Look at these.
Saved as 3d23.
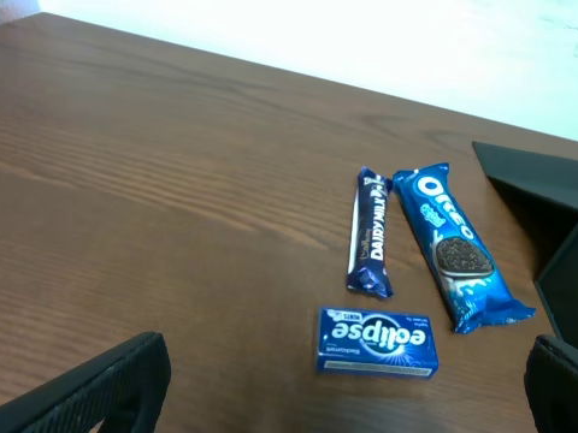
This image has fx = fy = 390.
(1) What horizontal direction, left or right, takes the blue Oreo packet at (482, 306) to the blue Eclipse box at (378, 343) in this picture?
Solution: left
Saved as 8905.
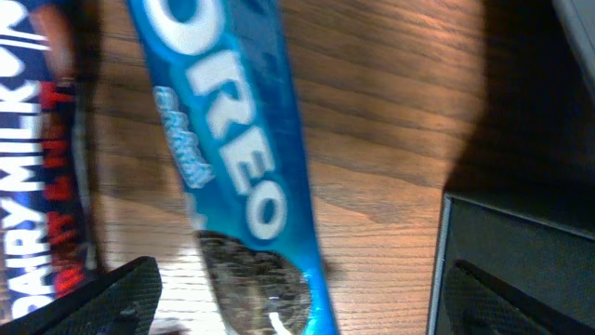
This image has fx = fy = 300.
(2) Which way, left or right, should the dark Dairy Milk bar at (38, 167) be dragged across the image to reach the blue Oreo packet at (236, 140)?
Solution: right
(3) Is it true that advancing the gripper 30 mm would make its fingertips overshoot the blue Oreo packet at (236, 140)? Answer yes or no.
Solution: yes
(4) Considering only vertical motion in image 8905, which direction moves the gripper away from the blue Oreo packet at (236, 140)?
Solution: down
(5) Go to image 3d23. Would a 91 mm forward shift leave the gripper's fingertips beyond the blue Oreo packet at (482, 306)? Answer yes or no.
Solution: no
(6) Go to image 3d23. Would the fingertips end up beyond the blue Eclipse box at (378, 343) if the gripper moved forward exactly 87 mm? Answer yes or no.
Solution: no
